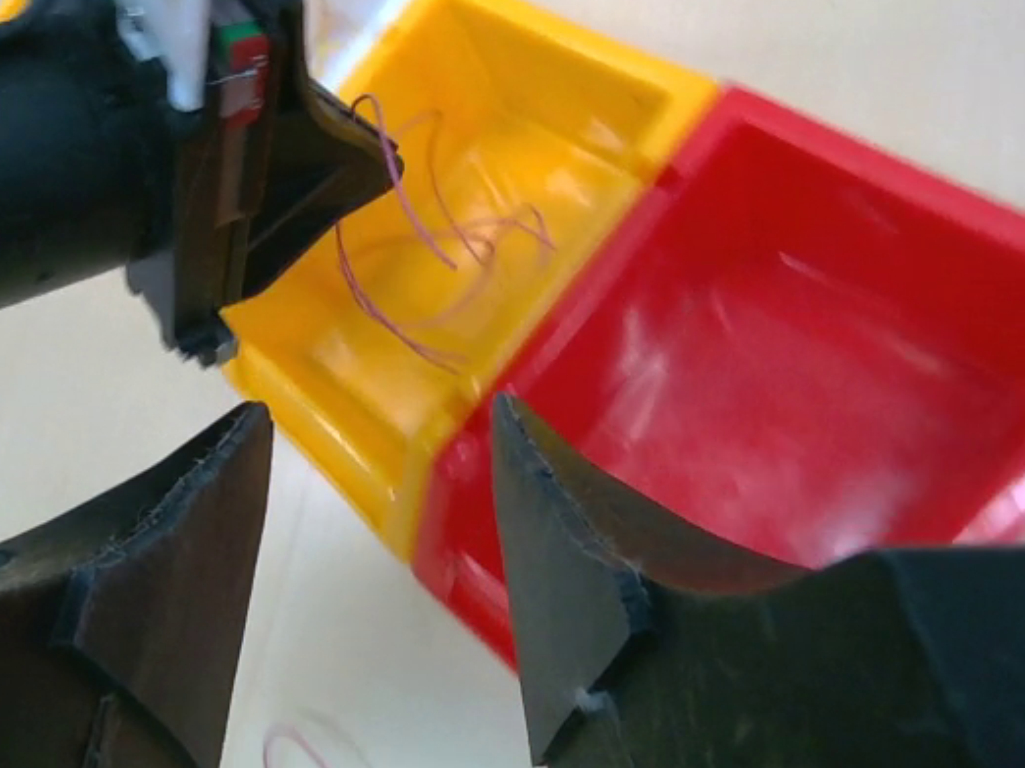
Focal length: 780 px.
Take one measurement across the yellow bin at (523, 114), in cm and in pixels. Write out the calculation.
Actual size: about 17.4 cm
Edges: (296, 442), (572, 26)
Size in pixels = sqrt((572 - 296)^2 + (442 - 26)^2) = 499 px
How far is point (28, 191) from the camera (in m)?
0.15
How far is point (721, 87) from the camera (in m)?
0.23
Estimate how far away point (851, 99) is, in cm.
28.7
